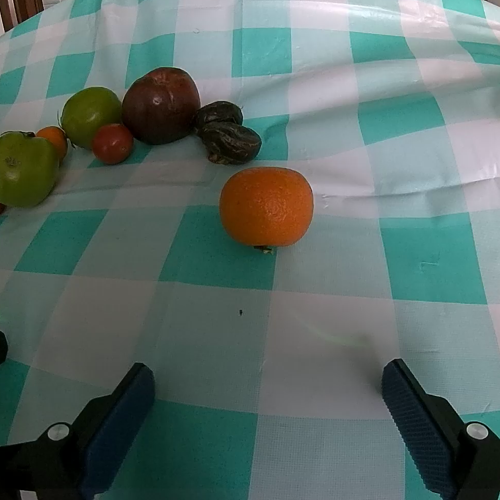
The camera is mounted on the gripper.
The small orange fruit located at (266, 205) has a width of four centimetres.
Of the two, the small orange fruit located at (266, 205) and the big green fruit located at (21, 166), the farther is the big green fruit.
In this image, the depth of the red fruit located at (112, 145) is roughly eighteen centimetres.
